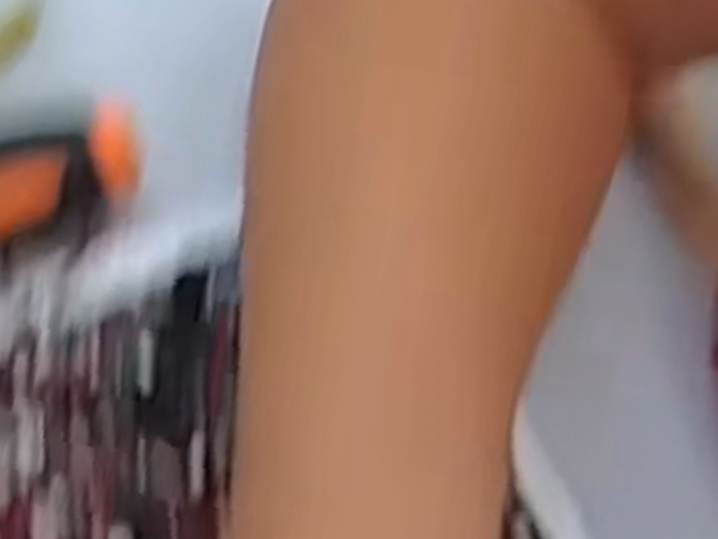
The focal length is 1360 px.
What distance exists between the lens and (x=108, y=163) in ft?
1.153

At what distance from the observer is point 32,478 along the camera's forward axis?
31.8 cm

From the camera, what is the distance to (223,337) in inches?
13.33

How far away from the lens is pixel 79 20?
1.251ft

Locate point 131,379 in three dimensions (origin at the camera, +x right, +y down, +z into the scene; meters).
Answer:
(-0.055, 0.027, 0.329)

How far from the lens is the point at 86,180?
0.349 meters

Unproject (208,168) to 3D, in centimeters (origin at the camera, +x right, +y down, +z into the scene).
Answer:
(-3.9, -2.6, 35.3)

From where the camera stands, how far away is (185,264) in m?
0.342

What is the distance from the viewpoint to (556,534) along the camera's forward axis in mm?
327

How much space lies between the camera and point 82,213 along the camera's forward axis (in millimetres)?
347

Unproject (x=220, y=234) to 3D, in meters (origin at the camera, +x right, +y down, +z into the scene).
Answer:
(-0.035, -0.009, 0.344)

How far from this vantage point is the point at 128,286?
1.114 feet
